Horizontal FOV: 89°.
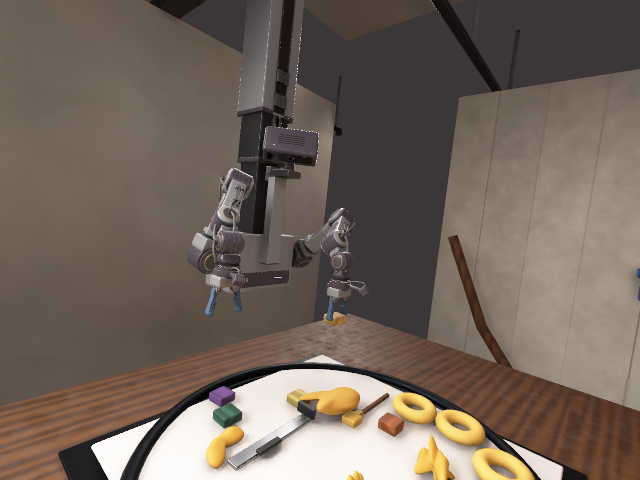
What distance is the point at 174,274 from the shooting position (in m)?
1.978

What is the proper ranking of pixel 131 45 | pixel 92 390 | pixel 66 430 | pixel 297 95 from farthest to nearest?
pixel 297 95
pixel 131 45
pixel 92 390
pixel 66 430

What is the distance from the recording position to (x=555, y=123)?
1.767 m

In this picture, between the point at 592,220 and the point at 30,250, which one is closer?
the point at 30,250

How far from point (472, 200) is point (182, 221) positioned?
1807 millimetres

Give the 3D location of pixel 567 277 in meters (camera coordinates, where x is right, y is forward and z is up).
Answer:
(1.318, 1.722, -0.200)

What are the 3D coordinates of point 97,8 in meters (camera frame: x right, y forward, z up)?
(-1.055, 1.534, 1.098)

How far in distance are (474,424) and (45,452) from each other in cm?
108.0

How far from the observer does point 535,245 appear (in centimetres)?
181.8

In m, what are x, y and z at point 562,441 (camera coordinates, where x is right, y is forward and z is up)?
(0.739, 0.985, -0.614)

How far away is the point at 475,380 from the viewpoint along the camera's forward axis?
133.3cm

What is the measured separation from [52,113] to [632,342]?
291.4 centimetres

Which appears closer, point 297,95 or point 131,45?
point 131,45

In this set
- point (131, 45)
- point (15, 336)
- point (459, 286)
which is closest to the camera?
point (15, 336)

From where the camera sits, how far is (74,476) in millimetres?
673

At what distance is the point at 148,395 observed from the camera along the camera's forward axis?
995 mm

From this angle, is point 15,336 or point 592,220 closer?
point 15,336

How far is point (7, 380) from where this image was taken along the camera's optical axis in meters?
1.457

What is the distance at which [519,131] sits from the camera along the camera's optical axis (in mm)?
1877

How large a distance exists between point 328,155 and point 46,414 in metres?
2.525

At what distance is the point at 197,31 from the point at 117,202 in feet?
3.618

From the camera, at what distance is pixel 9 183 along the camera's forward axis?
1.382m

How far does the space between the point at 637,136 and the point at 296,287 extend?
2.329 meters
